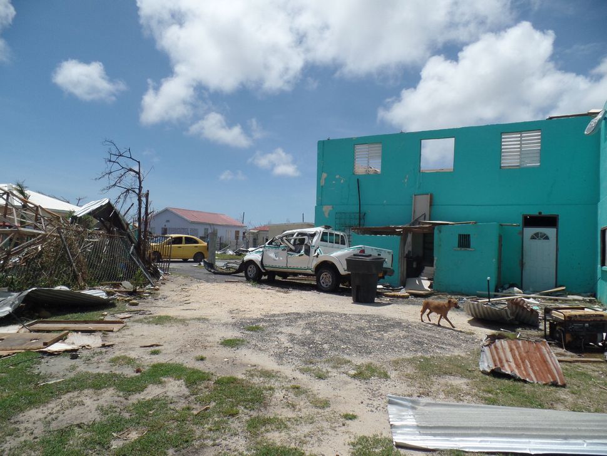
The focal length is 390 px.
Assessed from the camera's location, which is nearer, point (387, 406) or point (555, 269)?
point (387, 406)

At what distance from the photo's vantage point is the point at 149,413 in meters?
3.50

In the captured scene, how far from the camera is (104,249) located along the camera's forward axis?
11.4 metres

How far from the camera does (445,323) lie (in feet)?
26.4

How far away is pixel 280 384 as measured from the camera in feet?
14.1

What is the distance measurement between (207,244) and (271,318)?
17.6 m

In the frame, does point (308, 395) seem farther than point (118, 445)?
Yes

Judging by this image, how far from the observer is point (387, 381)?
14.8ft

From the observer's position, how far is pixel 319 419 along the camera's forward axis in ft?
11.7

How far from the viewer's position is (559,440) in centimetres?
309

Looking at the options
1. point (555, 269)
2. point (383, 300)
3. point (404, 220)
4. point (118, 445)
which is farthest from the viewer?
point (404, 220)

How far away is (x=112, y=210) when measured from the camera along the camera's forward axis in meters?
13.9

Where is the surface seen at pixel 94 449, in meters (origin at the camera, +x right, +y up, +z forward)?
(-1.57, -1.66, 2.94)

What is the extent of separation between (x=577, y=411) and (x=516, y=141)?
13.1 m

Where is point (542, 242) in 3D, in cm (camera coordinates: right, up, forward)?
(858, -50, 1403)

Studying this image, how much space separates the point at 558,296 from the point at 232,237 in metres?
44.6

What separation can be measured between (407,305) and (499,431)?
24.4 feet

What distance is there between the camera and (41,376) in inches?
171

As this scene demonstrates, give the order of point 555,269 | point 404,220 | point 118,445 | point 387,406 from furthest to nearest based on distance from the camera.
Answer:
point 404,220 → point 555,269 → point 387,406 → point 118,445

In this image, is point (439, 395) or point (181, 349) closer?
point (439, 395)

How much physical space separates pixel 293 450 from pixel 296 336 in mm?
3276

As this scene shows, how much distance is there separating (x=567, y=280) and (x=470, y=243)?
3737mm

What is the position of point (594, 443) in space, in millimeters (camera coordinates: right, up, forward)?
(2259, -1667, 3035)
